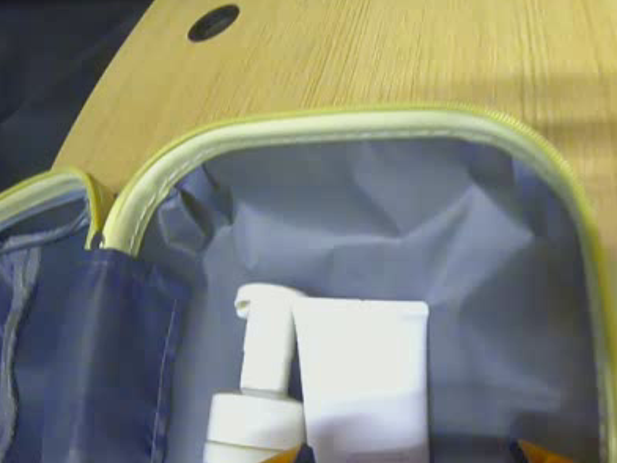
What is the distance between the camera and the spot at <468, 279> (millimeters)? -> Its depth is about 199 mm.
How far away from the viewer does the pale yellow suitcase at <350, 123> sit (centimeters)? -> 19.7 cm or so.
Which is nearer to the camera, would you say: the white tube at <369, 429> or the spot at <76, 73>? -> The closer one is the white tube at <369, 429>.
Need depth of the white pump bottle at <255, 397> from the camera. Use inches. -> I'd estimate 7.1 in.
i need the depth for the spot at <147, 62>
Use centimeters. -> 46.3 cm.
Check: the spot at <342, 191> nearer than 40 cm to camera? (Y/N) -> Y
